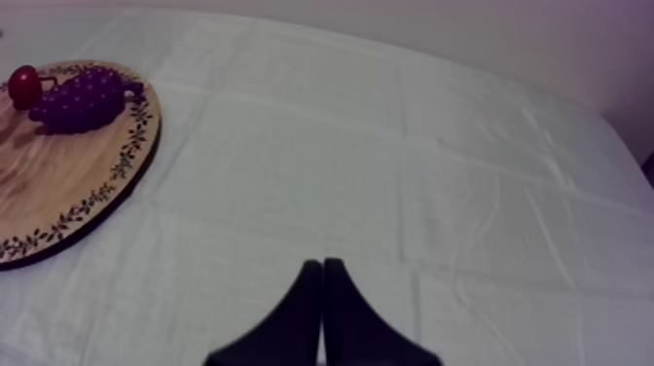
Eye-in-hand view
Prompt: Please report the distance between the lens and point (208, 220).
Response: roughly 30.0 cm

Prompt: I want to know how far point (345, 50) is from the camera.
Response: roughly 56.1 cm

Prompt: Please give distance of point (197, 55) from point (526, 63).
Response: roughly 56.8 cm

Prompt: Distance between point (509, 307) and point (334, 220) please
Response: roughly 18.7 cm

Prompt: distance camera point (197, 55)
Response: roughly 46.1 cm

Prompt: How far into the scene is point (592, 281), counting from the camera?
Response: roughly 36.5 cm

